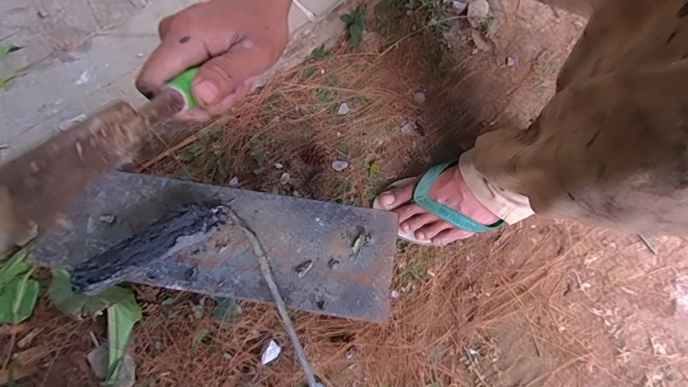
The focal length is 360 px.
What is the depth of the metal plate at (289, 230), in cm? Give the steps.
Opposite edges: (59, 218), (392, 275)
Real size ≈ 31.3 cm
Size in pixels = √((392 − 59)² + (275 − 218)²) = 338 px
Distance from the camera = focal length × real size ÷ size in pixels = 360 × 31.3 ÷ 338 = 33.3 cm
